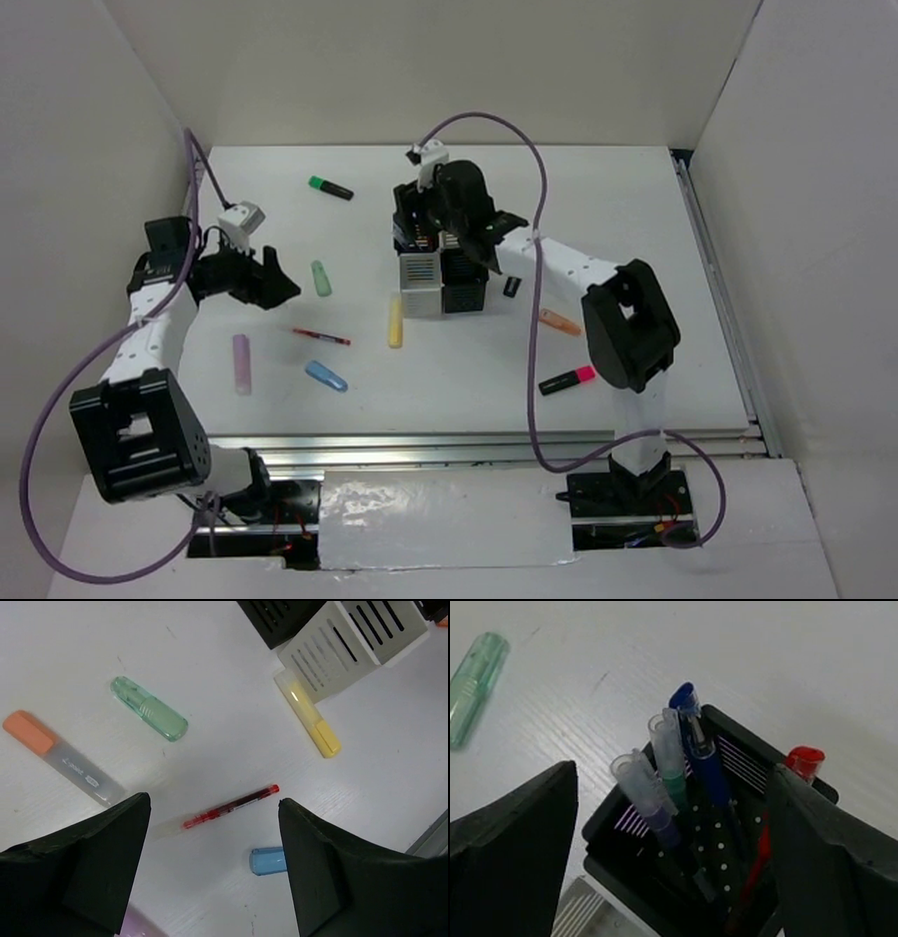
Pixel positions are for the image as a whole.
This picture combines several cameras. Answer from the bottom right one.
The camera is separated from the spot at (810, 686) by 12.7 in.
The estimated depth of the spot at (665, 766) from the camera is 8.4 in.
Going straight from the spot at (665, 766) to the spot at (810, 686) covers 6.0 in.
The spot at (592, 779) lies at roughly 12.9 in from the camera.
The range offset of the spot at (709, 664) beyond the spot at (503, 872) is 9.4 in.
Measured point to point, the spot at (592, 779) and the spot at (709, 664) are 4.2 in apart.
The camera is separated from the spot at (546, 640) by 13.9 in.
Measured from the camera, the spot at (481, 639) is 13.8 in away.
